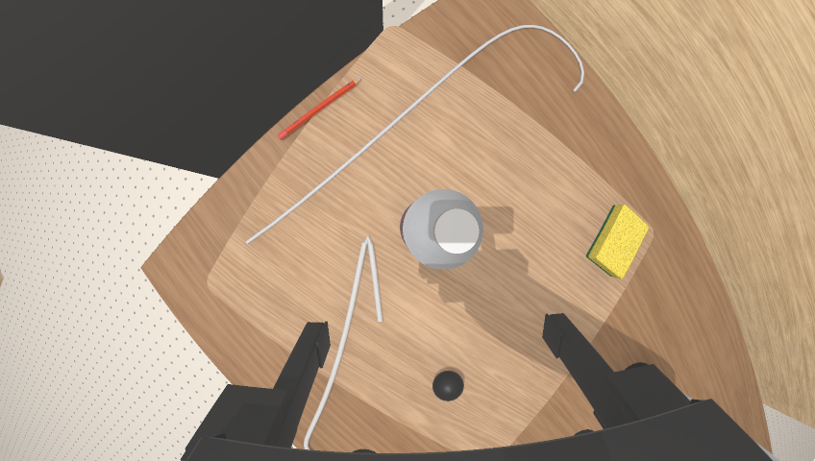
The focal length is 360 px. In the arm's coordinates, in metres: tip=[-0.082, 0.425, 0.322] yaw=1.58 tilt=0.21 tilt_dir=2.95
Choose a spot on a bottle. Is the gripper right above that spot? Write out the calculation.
Bottle: pixel (446, 230)
Going straight down, the gripper lands at: (404, 253)
Offset right in the image ≈ 0.021 m
Offset up in the image ≈ 0.032 m
Image right, in the arm's axes = (cos(yaw), sin(yaw)) = (cos(1.58), sin(1.58)) = (-0.009, 1.000)
Image up, in the arm's axes = (-sin(yaw), cos(yaw)) = (-1.000, -0.009)
Move = offset right · image right + offset up · image up = 0.021 · (-0.009, 1.000) + 0.032 · (-1.000, -0.009) = (-0.032, 0.021) m
Target = tip + move = (-0.082, 0.425) + (-0.032, 0.021) = (-0.114, 0.446) m
Distance to move = √((-0.032)² + 0.021²) = 0.038 m
Lined up (within 0.02 m)? 0.038 ≥ 0.02, so no
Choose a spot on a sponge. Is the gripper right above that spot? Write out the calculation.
Sponge: pixel (618, 241)
Going straight down, the gripper lands at: (404, 253)
Offset right in the image ≈ 0.278 m
Offset up in the image ≈ 0.006 m
Image right, in the arm's axes = (cos(yaw), sin(yaw)) = (cos(1.58), sin(1.58)) = (-0.009, 1.000)
Image up, in the arm's axes = (-sin(yaw), cos(yaw)) = (-1.000, -0.009)
Move = offset right · image right + offset up · image up = 0.278 · (-0.009, 1.000) + 0.006 · (-1.000, -0.009) = (-0.009, 0.278) m
Target = tip + move = (-0.082, 0.425) + (-0.009, 0.278) = (-0.091, 0.703) m
Distance to move = √((-0.009)² + 0.278²) = 0.278 m
Lined up (within 0.02 m)? 0.278 ≥ 0.02, so no
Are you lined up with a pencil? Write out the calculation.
Pencil: pixel (317, 109)
Going straight down, the gripper lands at: (404, 253)
Offset right in the image ≈ -0.103 m
Offset up in the image ≈ 0.180 m
Image right, in the arm's axes = (cos(yaw), sin(yaw)) = (cos(1.58), sin(1.58)) = (-0.009, 1.000)
Image up, in the arm's axes = (-sin(yaw), cos(yaw)) = (-1.000, -0.009)
Move = offset right · image right + offset up · image up = -0.103 · (-0.009, 1.000) + 0.180 · (-1.000, -0.009) = (-0.179, -0.105) m
Target = tip + move = (-0.082, 0.425) + (-0.179, -0.105) = (-0.261, 0.320) m
Distance to move = √((-0.179)² + (-0.105)²) = 0.208 m
Lined up (within 0.02 m)? 0.208 ≥ 0.02, so no
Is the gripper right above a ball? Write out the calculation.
Ball: pixel (448, 385)
Going straight down, the gripper lands at: (404, 253)
Offset right in the image ≈ 0.048 m
Offset up in the image ≈ -0.159 m
Image right, in the arm's axes = (cos(yaw), sin(yaw)) = (cos(1.58), sin(1.58)) = (-0.009, 1.000)
Image up, in the arm's axes = (-sin(yaw), cos(yaw)) = (-1.000, -0.009)
Move = offset right · image right + offset up · image up = 0.048 · (-0.009, 1.000) + (-0.159) · (-1.000, -0.009) = (0.159, 0.049) m
Target = tip + move = (-0.082, 0.425) + (0.159, 0.049) = (0.077, 0.474) m
Distance to move = √(0.159² + 0.049²) = 0.166 m
Lined up (within 0.02 m)? 0.166 ≥ 0.02, so no
